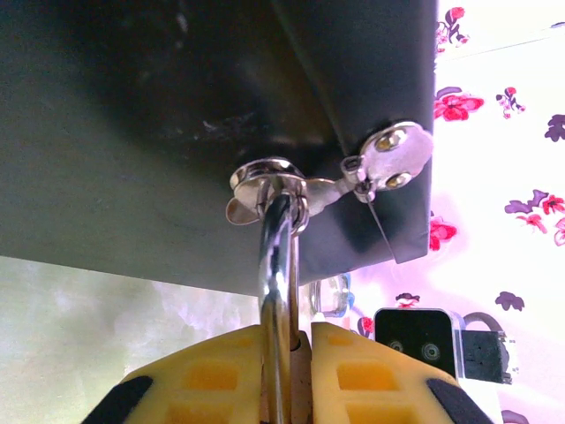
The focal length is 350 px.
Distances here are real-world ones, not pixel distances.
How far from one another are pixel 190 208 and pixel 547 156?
0.75m

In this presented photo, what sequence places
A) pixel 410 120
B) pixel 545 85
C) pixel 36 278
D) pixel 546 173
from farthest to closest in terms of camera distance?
pixel 545 85 > pixel 546 173 > pixel 36 278 > pixel 410 120

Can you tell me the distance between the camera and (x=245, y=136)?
0.07 meters

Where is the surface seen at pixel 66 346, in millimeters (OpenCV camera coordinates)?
(-79, 49, 125)

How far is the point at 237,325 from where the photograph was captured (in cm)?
24.1

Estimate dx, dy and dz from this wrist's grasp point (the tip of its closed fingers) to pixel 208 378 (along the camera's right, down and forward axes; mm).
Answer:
(-16, 5, -24)

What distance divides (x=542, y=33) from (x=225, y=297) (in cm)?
80.8

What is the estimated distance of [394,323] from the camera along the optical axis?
0.608 ft

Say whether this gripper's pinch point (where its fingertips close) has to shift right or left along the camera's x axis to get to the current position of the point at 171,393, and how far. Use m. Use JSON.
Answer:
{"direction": "left", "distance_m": 0.020}

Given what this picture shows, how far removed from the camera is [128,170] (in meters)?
0.07

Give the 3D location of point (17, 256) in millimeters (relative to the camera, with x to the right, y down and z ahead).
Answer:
(-84, 14, 108)

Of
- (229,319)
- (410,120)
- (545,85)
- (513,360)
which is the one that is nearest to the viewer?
(410,120)

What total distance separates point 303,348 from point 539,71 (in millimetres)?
836

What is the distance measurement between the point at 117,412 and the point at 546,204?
0.74 meters

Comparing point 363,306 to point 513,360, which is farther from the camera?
point 363,306

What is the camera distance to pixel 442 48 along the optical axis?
716mm

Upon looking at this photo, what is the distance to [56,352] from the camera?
12.1 cm

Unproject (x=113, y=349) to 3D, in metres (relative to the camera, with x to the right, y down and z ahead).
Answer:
(-0.071, 0.057, 0.144)

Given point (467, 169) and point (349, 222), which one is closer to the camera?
point (349, 222)

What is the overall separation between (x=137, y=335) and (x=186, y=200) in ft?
0.32

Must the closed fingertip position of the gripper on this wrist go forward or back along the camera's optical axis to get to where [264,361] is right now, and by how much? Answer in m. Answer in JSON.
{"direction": "back", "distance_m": 0.030}

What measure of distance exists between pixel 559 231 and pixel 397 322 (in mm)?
581

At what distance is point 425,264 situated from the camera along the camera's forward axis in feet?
2.13

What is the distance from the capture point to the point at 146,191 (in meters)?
0.08

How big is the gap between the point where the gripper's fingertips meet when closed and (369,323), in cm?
60.8

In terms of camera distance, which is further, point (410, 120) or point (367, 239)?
point (367, 239)

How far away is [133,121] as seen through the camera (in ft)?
0.20
